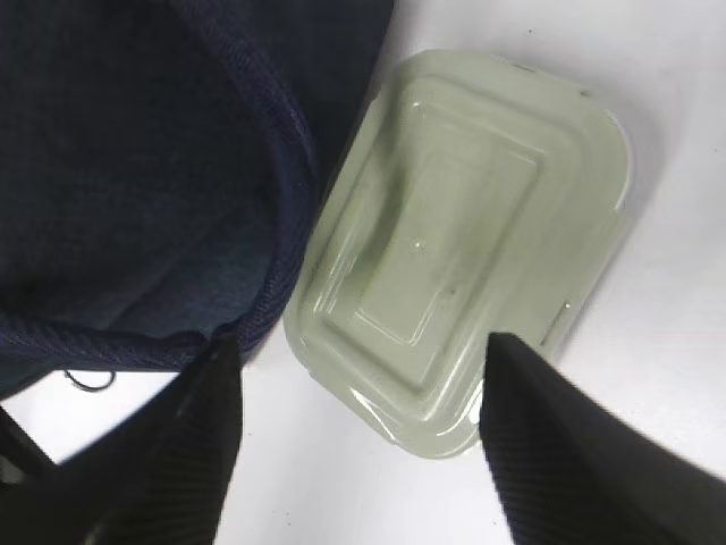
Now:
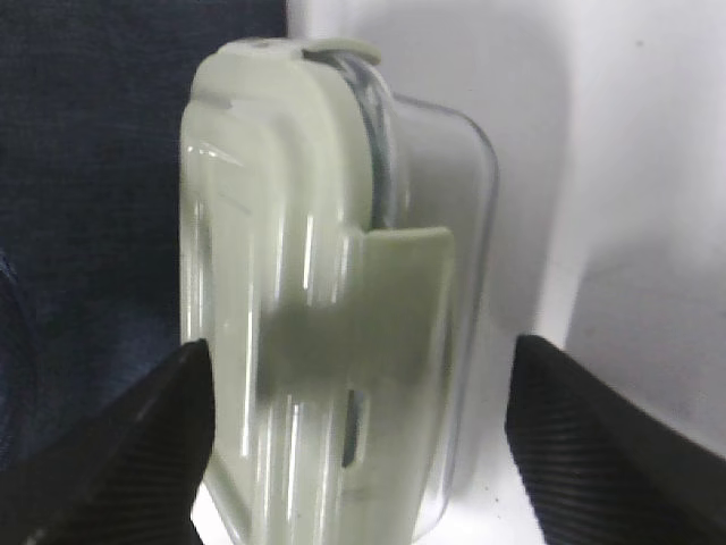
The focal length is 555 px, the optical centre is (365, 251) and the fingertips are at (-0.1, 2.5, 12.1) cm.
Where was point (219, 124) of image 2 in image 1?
[485, 109]
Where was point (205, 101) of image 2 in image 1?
[460, 86]
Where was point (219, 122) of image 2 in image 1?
[485, 108]
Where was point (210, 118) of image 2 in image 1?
[469, 101]
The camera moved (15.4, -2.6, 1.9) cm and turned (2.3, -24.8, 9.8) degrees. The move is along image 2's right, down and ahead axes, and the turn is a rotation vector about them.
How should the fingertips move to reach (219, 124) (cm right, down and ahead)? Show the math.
Same point in image 1: (485, 109)
Lens distortion: small
Without the rotation = (485, 109) rotated by (-2.3, 24.8, -9.8) degrees = (746, 61)
Parallax in x = 746 - 219 = 527 px
Pixels from centre = 746 - 365 = 381 px
Depth = (focal length * move right - pixels from centre * move ahead) / parallax = (555 * 15.4 - 381 * 1.9) / 527 = (8547 - 723.9) / 527 = 7823.1 / 527 = 14.8 cm
Right of the camera = (x - centre x) * depth / focal length = (219 - 365) * 14.8 / 555 = -3.9 cm
Down from the camera = (y - centre y) * depth / focal length = (124 - 251) * 14.8 / 555 = -3.4 cm
Offset = (right, down, depth) - fingertips = (-3.9, -3.4, 14.8) - (-0.1, 2.5, 12.1) = (-3.8, -5.9, 2.7) cm
If I closed now, would that point be between the fingertips? no
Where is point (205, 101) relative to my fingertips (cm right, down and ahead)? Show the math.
Same point in image 1: (460, 86)
Lens distortion: small
Without the rotation = (460, 86) rotated by (-2.3, 24.8, -9.8) degrees = (706, 44)
Parallax in x = 706 - 205 = 501 px
Pixels from centre = 706 - 365 = 341 px
Depth = (focal length * move right - pixels from centre * move ahead) / parallax = (555 * 15.4 - 341 * 1.9) / 501 = (8547 - 647.9) / 501 = 7899.1 / 501 = 15.8 cm
Right of the camera = (x - centre x) * depth / focal length = (205 - 365) * 15.8 / 555 = -4.6 cm
Down from the camera = (y - centre y) * depth / focal length = (101 - 251) * 15.8 / 555 = -4.3 cm
Offset = (right, down, depth) - fingertips = (-4.6, -4.3, 15.8) - (-0.1, 2.5, 12.1) = (-4.5, -6.8, 3.7) cm
If I closed now, would that point be between the fingertips? no
